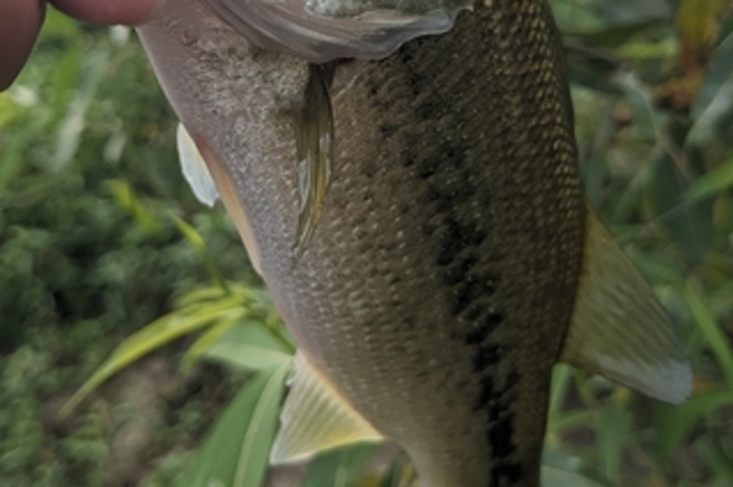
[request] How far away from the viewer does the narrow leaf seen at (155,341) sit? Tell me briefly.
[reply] The narrow leaf seen at (155,341) sits 0.285 m from the camera.
